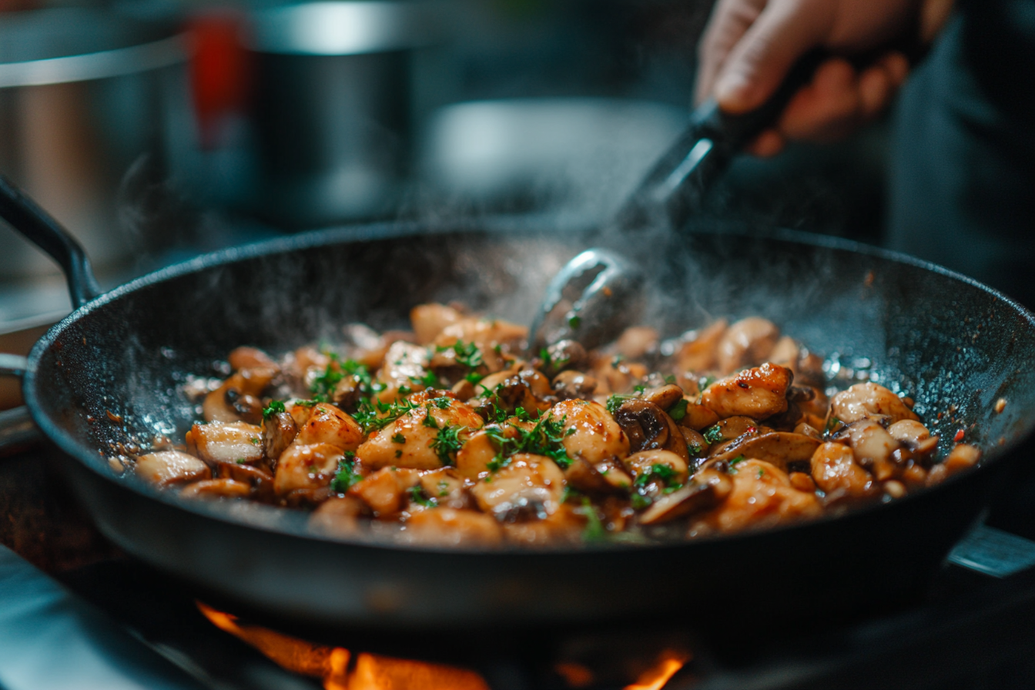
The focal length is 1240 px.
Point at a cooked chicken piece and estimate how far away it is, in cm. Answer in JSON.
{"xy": [423, 434], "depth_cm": 39.0}
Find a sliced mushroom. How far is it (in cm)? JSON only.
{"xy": [771, 448], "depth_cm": 39.3}
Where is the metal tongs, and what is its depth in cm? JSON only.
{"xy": [653, 204], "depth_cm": 49.6}
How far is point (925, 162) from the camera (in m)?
0.599
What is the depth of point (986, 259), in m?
0.562
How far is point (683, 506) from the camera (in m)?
0.339
